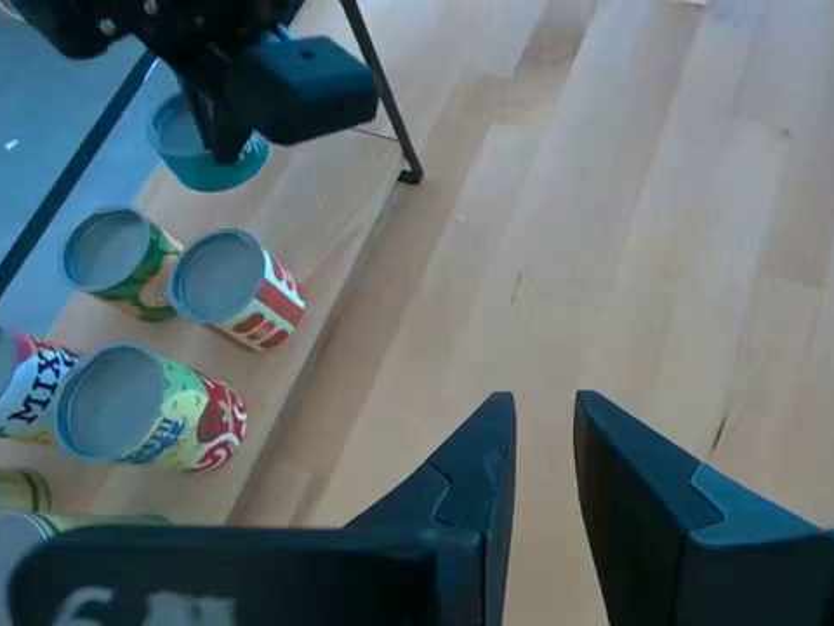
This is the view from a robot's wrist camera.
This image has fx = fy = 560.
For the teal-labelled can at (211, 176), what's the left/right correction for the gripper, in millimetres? left: 186
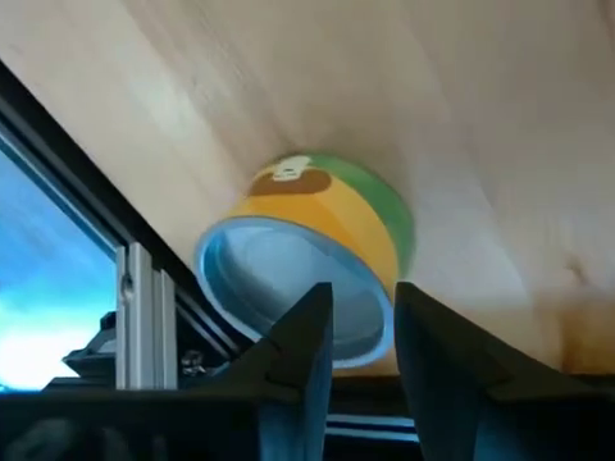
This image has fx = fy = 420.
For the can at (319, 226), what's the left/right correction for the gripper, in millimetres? left: 14
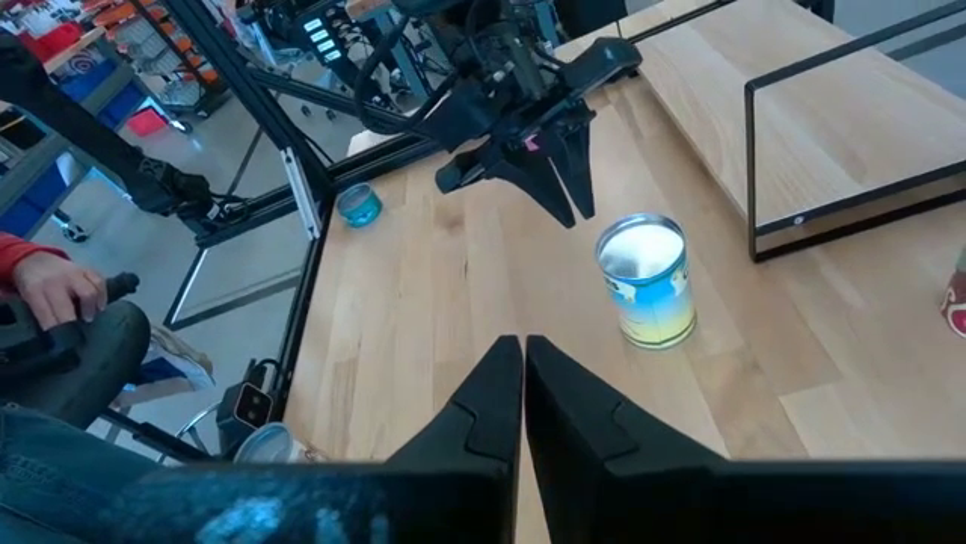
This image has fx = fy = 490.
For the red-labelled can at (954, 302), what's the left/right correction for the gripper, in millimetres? right: 315
